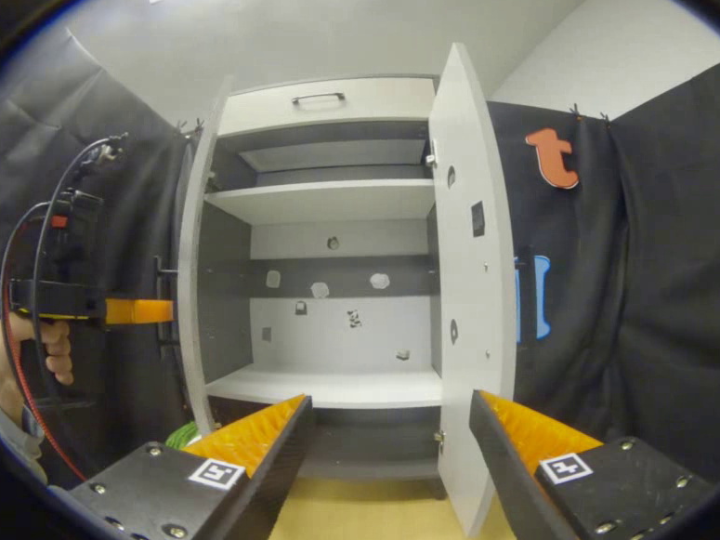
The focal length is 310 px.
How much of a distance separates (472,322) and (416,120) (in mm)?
476

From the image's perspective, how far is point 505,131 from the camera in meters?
0.884

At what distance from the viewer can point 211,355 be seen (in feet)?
1.940

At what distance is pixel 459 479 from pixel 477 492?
10.0 centimetres

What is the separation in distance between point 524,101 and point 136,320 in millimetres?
2399

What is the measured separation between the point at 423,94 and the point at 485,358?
608mm

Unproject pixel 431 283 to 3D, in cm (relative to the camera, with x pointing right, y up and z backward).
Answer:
(19.0, -4.2, -77.9)

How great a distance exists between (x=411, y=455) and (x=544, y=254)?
788 mm

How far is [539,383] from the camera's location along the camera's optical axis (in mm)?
834

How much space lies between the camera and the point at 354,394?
0.560m

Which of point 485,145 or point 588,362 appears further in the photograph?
point 588,362

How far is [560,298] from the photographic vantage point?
2.735ft

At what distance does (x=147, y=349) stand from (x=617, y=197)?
1.816 meters

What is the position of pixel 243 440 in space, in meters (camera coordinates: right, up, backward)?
(-0.051, -0.080, -0.101)

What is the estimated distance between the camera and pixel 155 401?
0.786 meters

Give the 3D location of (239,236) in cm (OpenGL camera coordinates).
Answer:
(-33.4, 10.4, -77.5)

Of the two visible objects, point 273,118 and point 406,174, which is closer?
point 273,118

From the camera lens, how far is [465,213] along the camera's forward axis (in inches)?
13.46

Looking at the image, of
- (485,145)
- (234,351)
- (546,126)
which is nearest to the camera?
(485,145)

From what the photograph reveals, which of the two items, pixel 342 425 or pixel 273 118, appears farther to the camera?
pixel 342 425

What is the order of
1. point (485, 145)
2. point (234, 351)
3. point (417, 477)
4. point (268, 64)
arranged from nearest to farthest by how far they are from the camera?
point (485, 145) → point (417, 477) → point (234, 351) → point (268, 64)

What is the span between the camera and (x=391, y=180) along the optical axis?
0.547 metres

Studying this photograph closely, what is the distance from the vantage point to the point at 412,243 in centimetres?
81.5
